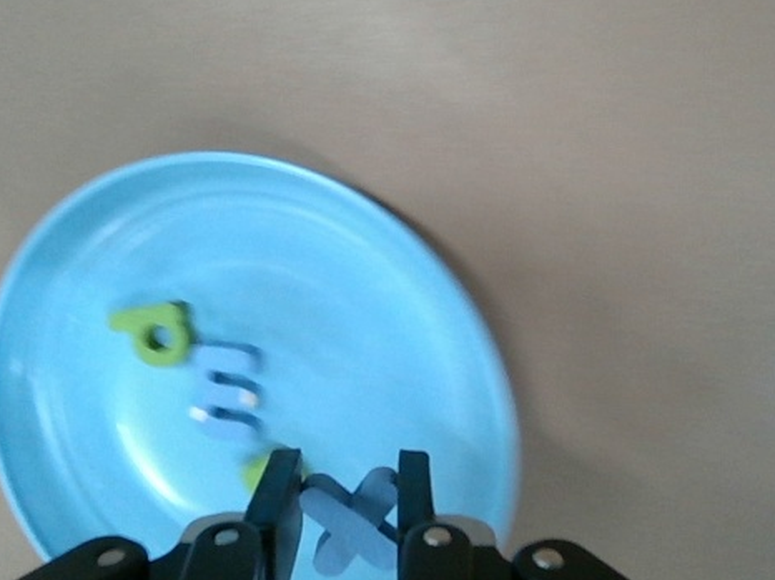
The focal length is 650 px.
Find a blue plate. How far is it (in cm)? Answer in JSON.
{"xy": [69, 278], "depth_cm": 23.5}
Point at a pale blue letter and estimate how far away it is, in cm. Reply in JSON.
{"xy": [225, 391], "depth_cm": 23.6}
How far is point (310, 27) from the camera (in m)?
0.22
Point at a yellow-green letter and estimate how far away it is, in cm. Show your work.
Position in the image: (152, 331)
Opposite edges: (147, 304), (159, 366)
Apparent span = sqrt((159 - 147)**2 + (366 - 304)**2) = 63 px
Actual span ~ 2.4 cm
Distance from the camera = focal length * actual span / apparent span = 650 * 2.4 / 63 = 24.8 cm
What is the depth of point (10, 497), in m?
0.24
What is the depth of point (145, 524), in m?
0.26
